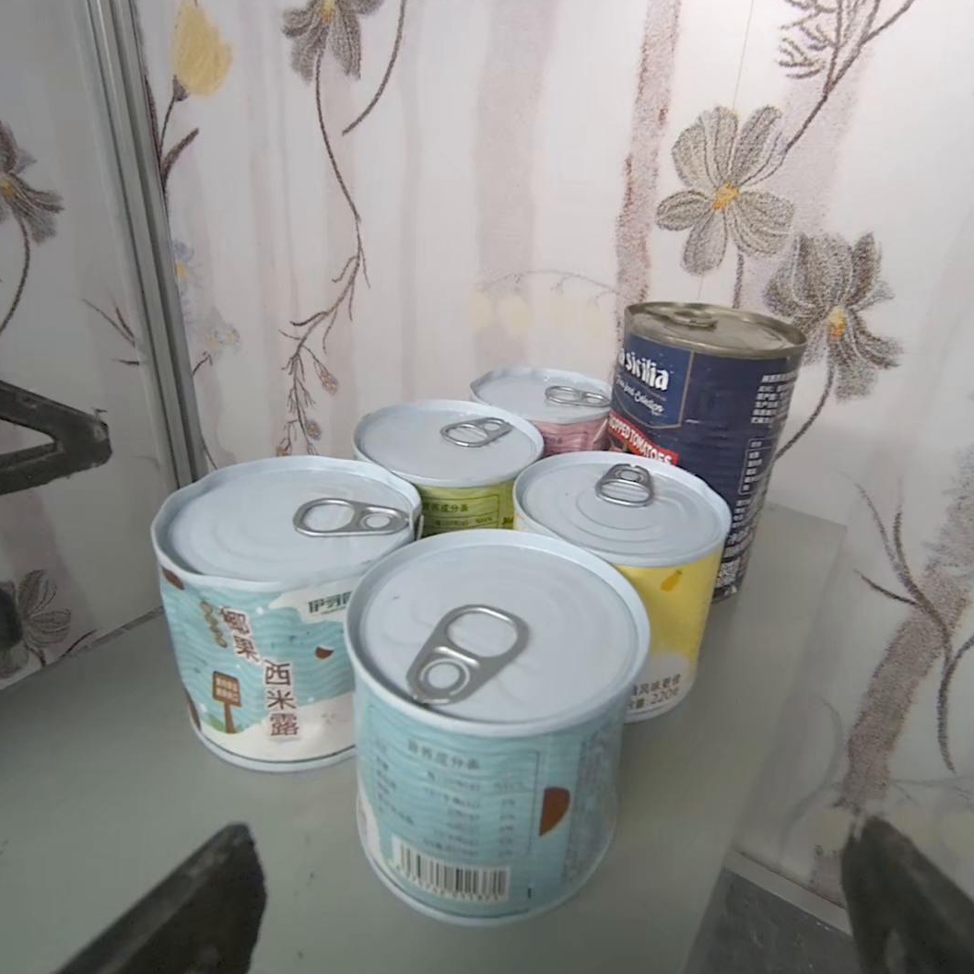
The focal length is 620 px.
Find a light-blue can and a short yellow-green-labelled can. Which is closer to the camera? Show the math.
Light-blue can: pixel (494, 627), depth ≈ 15.4 cm
Short yellow-green-labelled can: pixel (641, 512), depth ≈ 21.6 cm
Compare the depths: 15.4 < 21.6
Answer: light-blue can
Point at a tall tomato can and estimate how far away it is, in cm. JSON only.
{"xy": [709, 362], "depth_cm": 22.6}
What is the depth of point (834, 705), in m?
0.516
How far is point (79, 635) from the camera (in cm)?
75.0
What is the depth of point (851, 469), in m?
0.452
